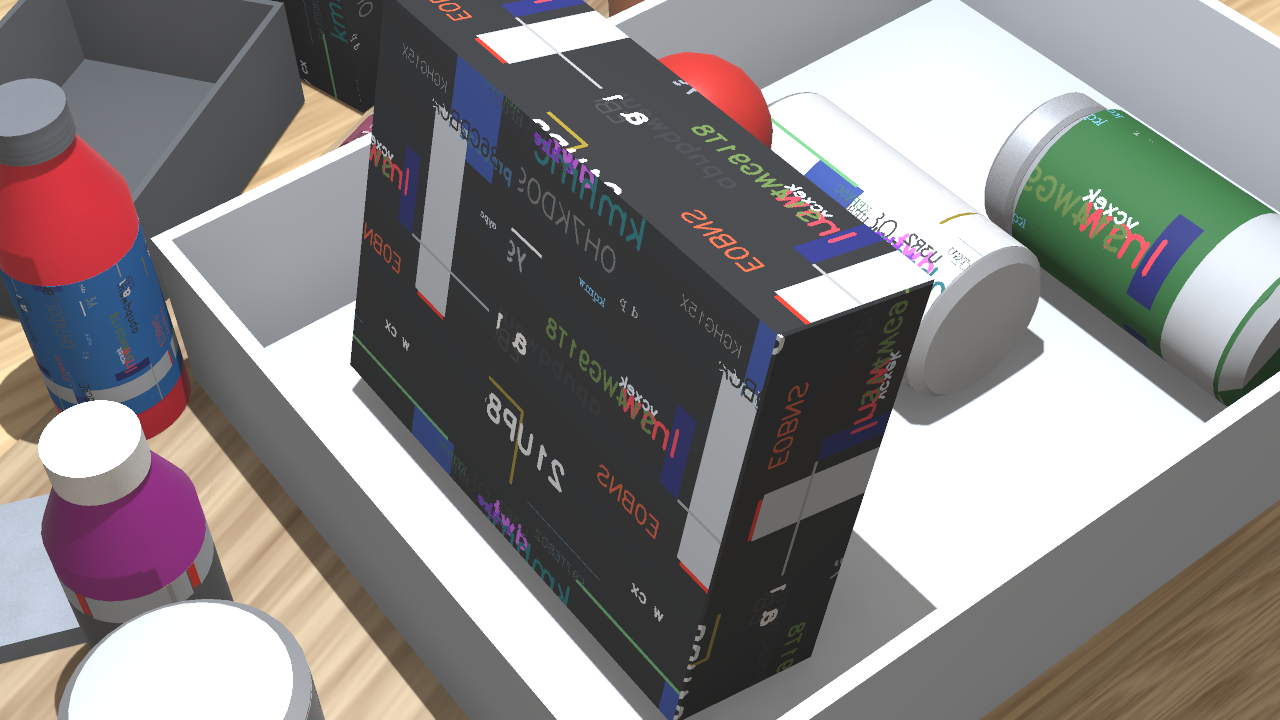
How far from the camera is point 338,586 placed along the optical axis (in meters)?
0.654

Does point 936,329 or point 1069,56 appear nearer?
point 936,329

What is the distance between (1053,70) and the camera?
2.723 ft

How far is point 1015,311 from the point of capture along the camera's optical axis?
68.5cm

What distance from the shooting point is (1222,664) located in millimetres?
1494

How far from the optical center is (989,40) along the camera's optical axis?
0.847 m

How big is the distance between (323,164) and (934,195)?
227mm

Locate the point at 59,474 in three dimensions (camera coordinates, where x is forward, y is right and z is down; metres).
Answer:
(0.538, -0.168, 0.033)

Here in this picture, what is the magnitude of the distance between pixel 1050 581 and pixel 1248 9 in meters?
0.401

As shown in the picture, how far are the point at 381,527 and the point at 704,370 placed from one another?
13.0 centimetres

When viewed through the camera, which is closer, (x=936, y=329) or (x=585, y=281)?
(x=585, y=281)

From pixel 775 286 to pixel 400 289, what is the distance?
0.616ft

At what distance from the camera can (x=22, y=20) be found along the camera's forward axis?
0.810 m

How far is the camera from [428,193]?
2.034ft

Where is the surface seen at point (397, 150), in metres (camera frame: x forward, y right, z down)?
(0.629, -0.082, -0.071)

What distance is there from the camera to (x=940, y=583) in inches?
25.27

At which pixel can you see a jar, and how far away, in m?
[1146,239], 0.672 m

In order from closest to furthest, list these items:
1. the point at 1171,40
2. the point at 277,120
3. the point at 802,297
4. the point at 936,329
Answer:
the point at 802,297, the point at 936,329, the point at 1171,40, the point at 277,120
